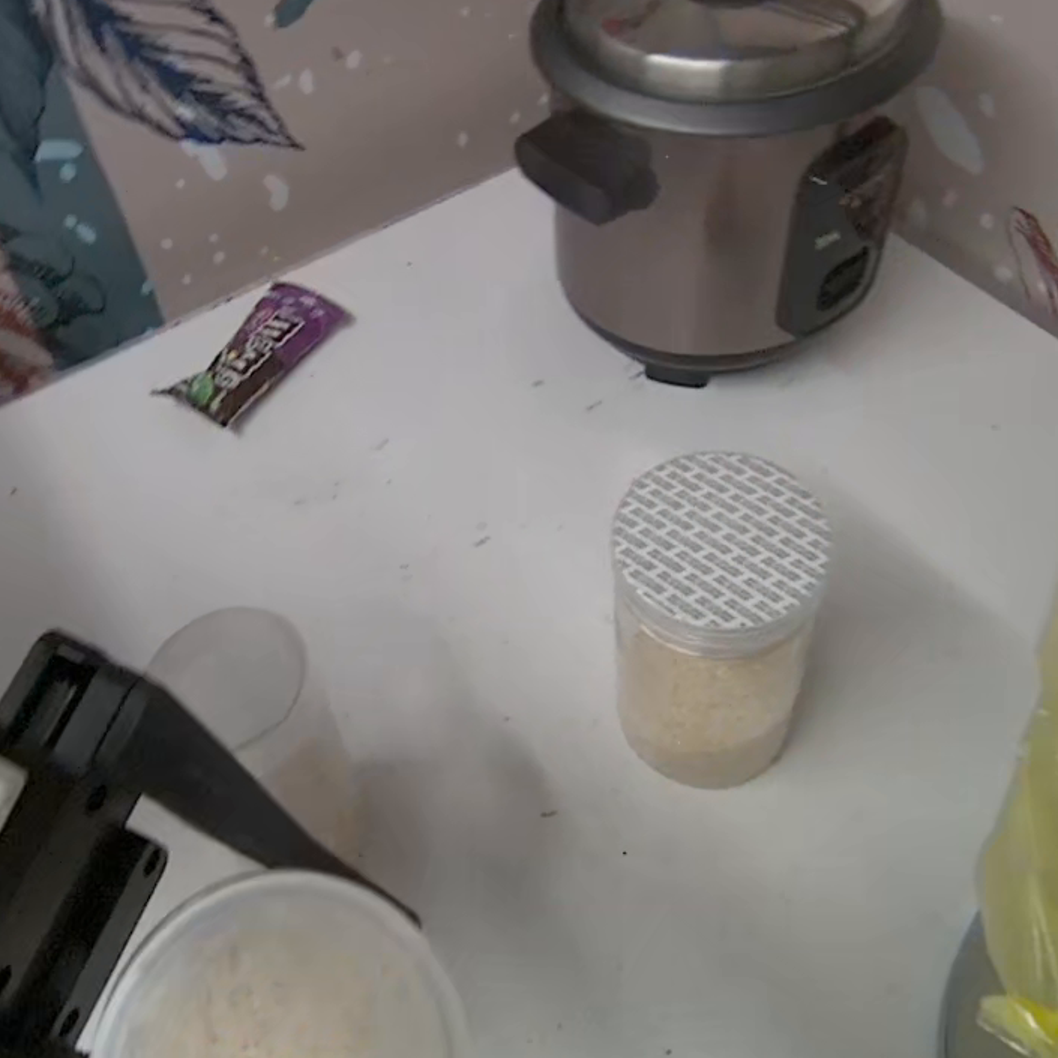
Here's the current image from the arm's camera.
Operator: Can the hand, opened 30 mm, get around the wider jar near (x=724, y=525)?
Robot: Nope.
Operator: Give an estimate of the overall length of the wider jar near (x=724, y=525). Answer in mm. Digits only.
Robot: 141
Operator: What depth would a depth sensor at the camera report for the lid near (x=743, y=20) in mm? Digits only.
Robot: 486
